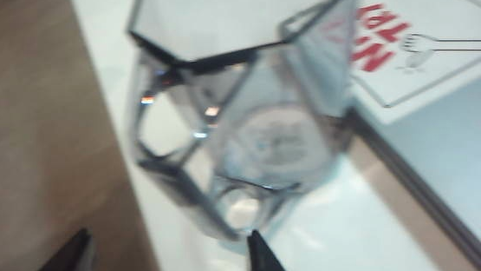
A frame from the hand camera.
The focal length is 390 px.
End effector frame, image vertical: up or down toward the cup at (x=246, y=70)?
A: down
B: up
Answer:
B
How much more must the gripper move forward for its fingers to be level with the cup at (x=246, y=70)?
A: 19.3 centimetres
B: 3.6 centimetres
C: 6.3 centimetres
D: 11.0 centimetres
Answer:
B
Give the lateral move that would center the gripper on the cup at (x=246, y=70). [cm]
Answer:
1.9 centimetres right
